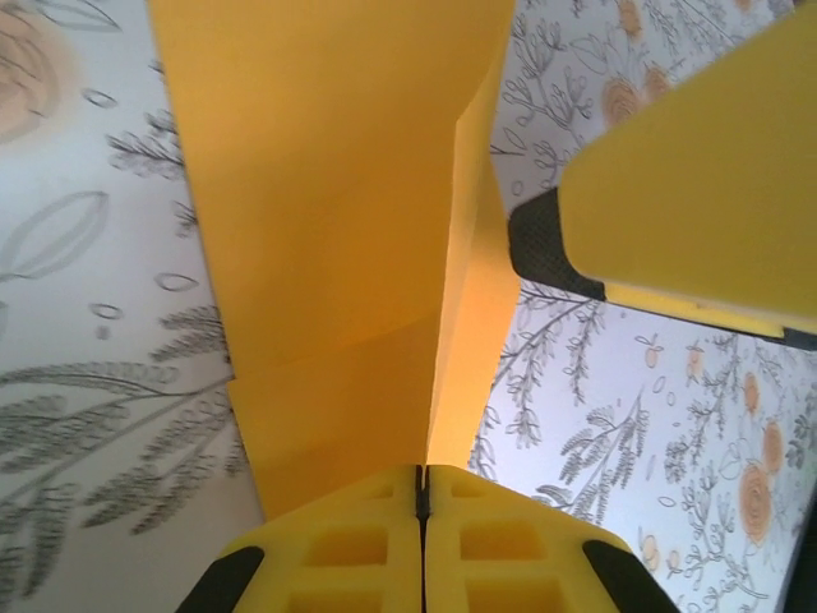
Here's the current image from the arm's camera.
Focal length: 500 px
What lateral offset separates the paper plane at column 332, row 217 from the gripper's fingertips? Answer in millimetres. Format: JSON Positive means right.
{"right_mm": -21}

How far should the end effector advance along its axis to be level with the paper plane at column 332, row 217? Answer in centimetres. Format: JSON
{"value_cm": 4.6}

